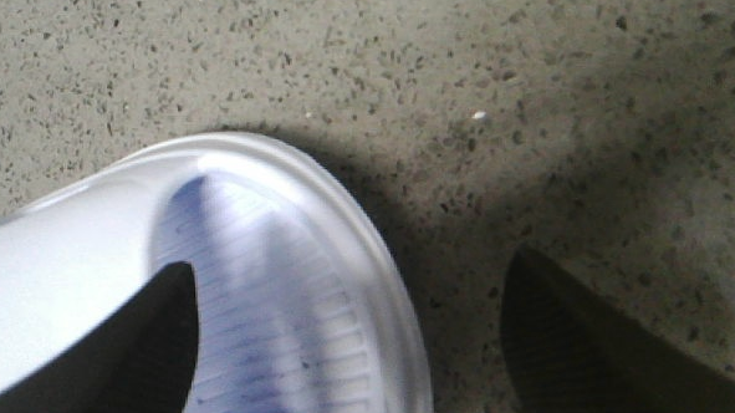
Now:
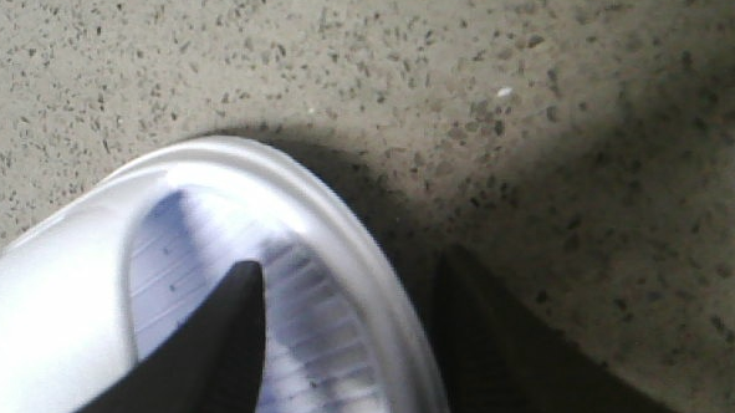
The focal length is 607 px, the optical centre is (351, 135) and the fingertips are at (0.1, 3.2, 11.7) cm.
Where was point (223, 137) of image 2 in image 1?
[235, 131]
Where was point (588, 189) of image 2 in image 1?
[541, 203]
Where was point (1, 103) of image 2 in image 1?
[9, 80]
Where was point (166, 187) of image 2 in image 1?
[195, 170]
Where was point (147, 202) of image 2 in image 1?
[177, 181]
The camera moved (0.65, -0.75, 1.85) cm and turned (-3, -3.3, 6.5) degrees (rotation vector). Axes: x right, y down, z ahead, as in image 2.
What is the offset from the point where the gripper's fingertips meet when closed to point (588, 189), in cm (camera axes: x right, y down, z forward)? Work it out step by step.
Same point in image 1: (541, 203)
Lens distortion: small
Without the rotation = (541, 203) rotated by (3, 3.3, -6.5) degrees = (584, 148)
Shift in y = 148 - 189 = -41 px
Pixels from centre = 148 - 135 = 13 px
Depth = (focal length × move down - pixels from centre × move ahead) / shift = (607 × (-0.75) - 13 × 1.85) / (-41) = (-455.25 - 24.05) / (-41) = -479.3 / (-41) = 11.7 cm
Right of the camera = (x - centre x) × depth / focal length = (588 - 351) × 11.7 / 607 = 4.6 cm
Down from the camera = (y - centre y) × depth / focal length = (189 - 135) × 11.7 / 607 = 1.0 cm
From the fingertips = (right, down, depth) - fingertips = (4.6, 1.0, 11.7) - (0.1, 3.2, 11.7) = (4.5, -2.2, 0.0) cm
Between the fingers? no
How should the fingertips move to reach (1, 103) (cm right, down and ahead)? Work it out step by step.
Same point in image 1: (9, 80)
Lens distortion: small
Without the rotation = (9, 80) rotated by (3, 3.3, -6.5) degrees = (47, 86)
Shift in x = 47 - 1 = 46 px
Pixels from centre = 47 - 351 = -304 px
Depth = (focal length × move right - pixels from centre × move ahead) / shift = (607 × 0.65 - (-304) × 1.85) / 46 = (394.55 - (-562.4)) / 46 = 956.95 / 46 = 20.8 cm
Right of the camera ≈ -11.8 cm
Down from the camera ≈ -1.1 cm
From the fingertips = (right, down, depth) - fingertips = (-11.8, -1.1, 20.8) - (0.1, 3.2, 11.7) = (-11.9, -4.3, 9.1) cm
Between the fingers? no
